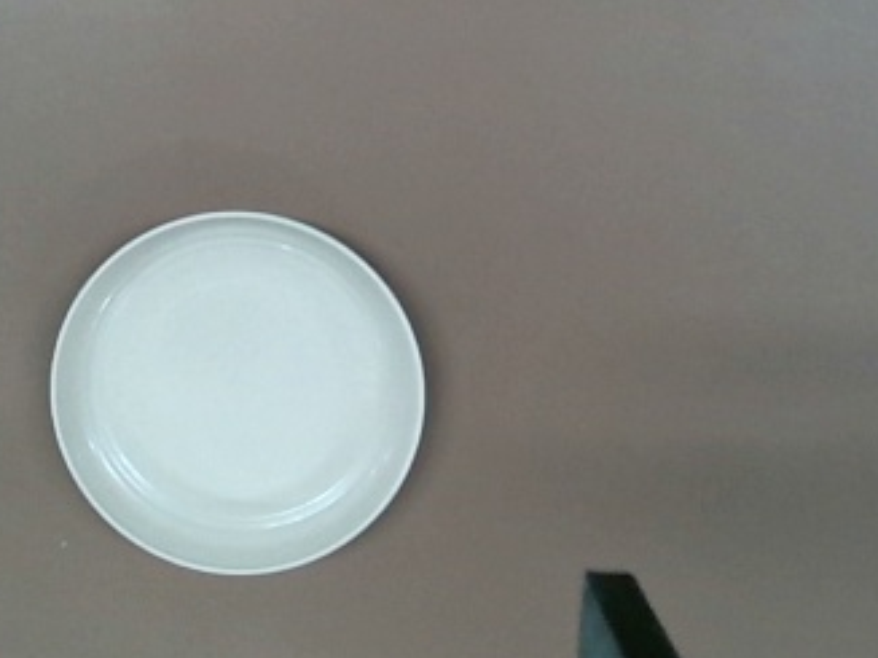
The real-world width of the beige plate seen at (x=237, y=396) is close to 20.0 cm.
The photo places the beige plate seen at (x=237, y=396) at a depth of 56.8 cm.
